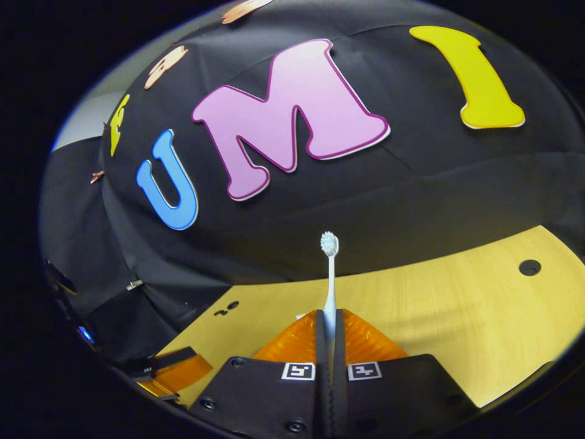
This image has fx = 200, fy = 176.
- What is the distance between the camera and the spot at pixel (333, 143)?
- ~303 mm
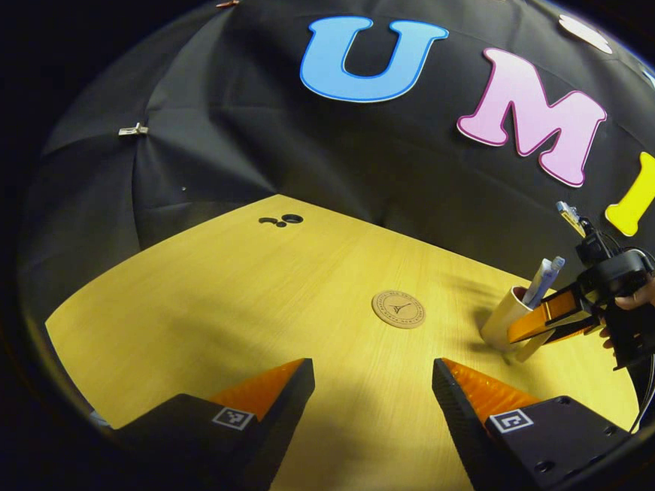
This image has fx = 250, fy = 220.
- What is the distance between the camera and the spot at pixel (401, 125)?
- ~458 mm
